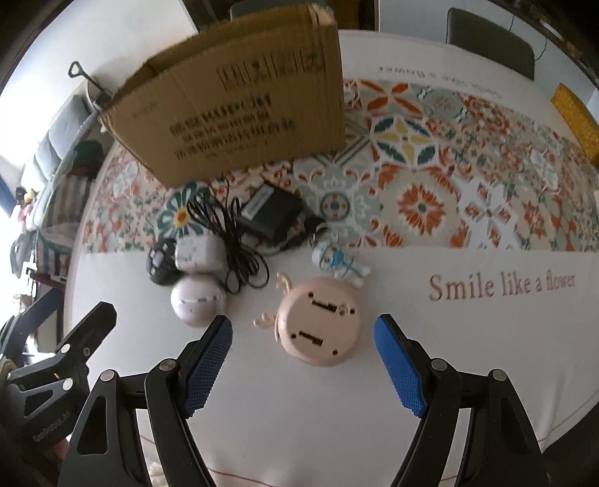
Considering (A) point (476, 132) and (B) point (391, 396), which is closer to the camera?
(B) point (391, 396)

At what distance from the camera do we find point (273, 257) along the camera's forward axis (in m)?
0.22

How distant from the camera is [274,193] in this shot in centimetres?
20.8

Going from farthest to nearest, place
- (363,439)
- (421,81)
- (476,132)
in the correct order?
(421,81) → (476,132) → (363,439)

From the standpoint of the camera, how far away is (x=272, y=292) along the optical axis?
212 mm

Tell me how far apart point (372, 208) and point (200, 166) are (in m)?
0.20

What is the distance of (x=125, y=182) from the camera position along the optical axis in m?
0.31

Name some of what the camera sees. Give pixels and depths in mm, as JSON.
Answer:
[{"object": "pink round deer-shaped gadget", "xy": [318, 326], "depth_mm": 164}]

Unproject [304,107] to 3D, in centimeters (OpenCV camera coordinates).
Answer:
(0.1, -13.4, 17.5)

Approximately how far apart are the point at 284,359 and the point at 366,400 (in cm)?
8.4

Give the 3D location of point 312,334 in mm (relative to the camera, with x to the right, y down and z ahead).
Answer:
(7, 56, 163)

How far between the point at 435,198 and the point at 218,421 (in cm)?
32.8

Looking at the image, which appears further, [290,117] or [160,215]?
[160,215]

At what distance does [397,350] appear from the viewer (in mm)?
84

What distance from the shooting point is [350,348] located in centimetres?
15.9

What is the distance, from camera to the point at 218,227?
214 millimetres

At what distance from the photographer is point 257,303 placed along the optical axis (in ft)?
0.69

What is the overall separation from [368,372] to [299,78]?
0.25m
